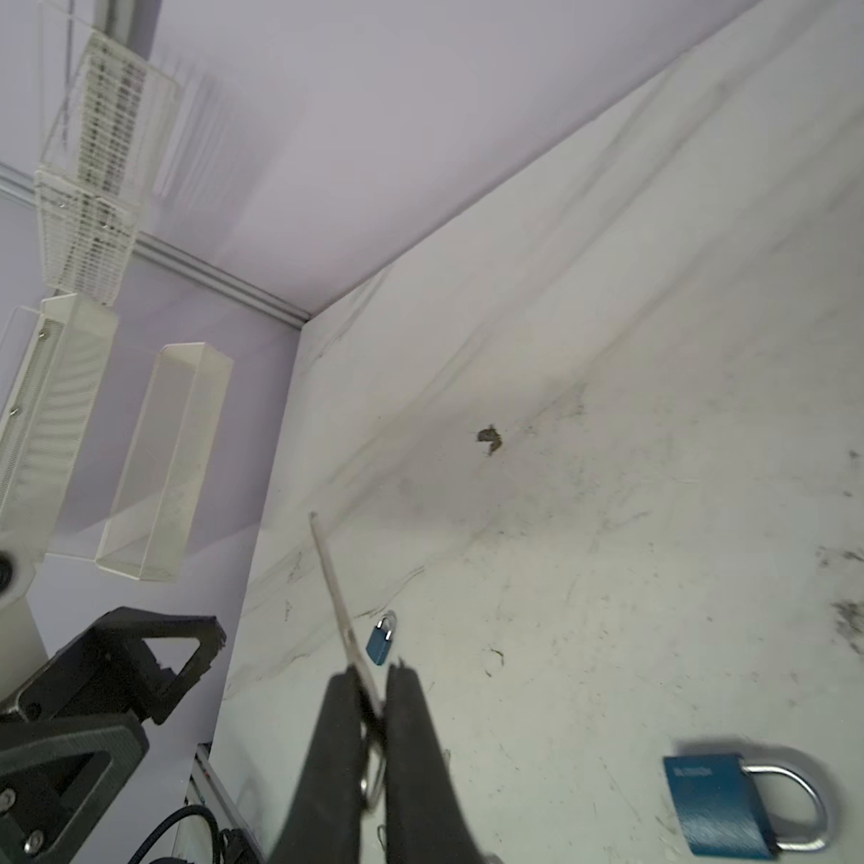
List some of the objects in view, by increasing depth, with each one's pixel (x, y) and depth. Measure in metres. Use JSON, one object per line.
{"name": "blue padlock", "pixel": [721, 812], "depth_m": 0.225}
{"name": "blue padlock", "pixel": [380, 641], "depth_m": 0.471}
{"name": "white plastic bin", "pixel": [145, 535], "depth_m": 0.761}

